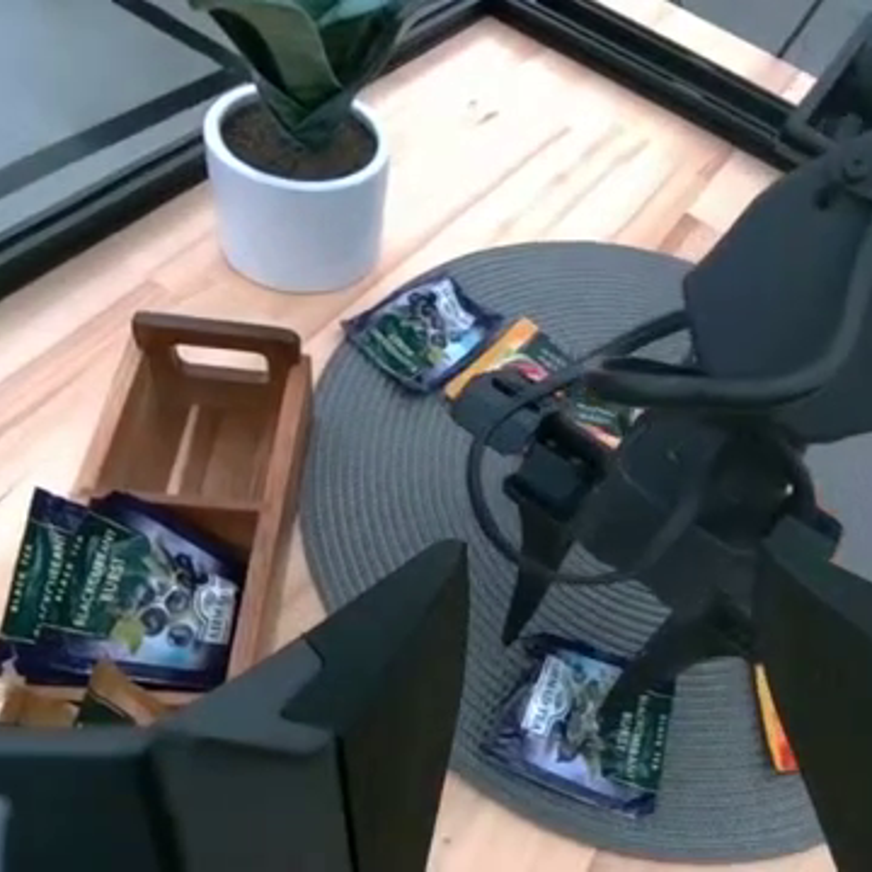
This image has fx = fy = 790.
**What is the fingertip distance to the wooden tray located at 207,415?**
31.2 centimetres

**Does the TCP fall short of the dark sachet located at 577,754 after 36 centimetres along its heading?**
No

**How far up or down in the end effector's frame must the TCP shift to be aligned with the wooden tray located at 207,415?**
Down 5.8 centimetres

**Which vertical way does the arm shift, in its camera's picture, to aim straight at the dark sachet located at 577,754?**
Down

